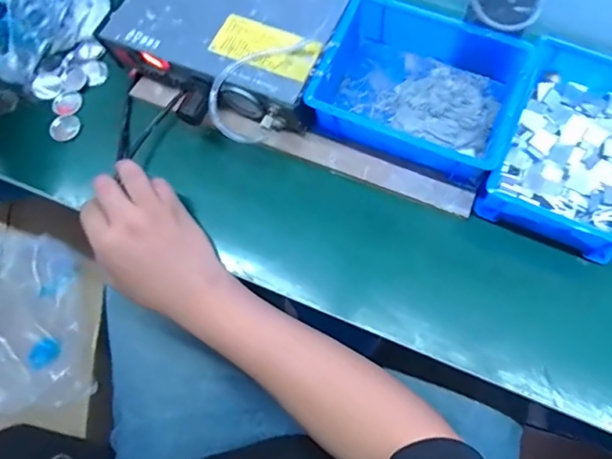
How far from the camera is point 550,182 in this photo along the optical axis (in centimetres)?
44.4

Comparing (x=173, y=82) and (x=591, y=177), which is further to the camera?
(x=173, y=82)

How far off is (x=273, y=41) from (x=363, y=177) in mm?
166

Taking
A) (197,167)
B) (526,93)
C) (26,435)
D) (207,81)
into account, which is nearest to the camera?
(526,93)

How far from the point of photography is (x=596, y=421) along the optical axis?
0.397 m

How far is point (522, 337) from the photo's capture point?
0.427 metres

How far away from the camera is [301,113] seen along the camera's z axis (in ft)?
1.456

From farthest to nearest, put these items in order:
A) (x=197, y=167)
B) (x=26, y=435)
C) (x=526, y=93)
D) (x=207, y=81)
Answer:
(x=26, y=435), (x=197, y=167), (x=207, y=81), (x=526, y=93)

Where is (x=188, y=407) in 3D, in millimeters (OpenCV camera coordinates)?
(-134, 208, 573)

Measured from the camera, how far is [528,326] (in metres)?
0.431

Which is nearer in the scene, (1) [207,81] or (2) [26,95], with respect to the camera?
(1) [207,81]

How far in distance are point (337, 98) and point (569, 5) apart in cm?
72.1

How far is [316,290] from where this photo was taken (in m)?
0.473

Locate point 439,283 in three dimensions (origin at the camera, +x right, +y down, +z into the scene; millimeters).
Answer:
(138, 54, 456)

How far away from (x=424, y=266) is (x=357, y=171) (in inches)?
4.76

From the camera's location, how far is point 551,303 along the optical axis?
0.441 m

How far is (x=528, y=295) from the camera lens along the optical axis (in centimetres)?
43.9

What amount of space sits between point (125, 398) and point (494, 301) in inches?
18.45

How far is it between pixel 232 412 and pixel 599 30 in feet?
3.300

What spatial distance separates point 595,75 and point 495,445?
436 mm

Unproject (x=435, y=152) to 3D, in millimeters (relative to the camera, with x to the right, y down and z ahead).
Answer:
(126, -75, 422)

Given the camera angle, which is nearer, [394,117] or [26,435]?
[394,117]

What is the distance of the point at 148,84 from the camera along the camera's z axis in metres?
0.535
